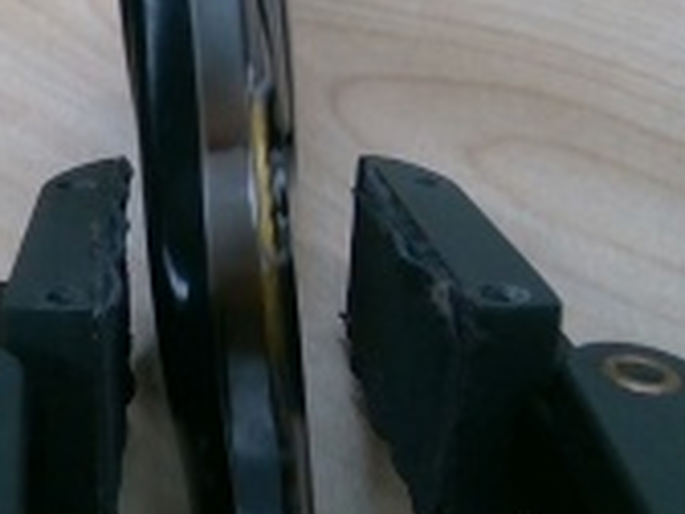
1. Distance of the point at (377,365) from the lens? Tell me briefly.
Around 9.1 cm.
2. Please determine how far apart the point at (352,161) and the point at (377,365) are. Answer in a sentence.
The distance is about 4.3 cm.
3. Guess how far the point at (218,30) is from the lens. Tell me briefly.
Maybe 7.4 cm.
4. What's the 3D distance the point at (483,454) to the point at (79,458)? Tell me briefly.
Close to 3.3 cm.
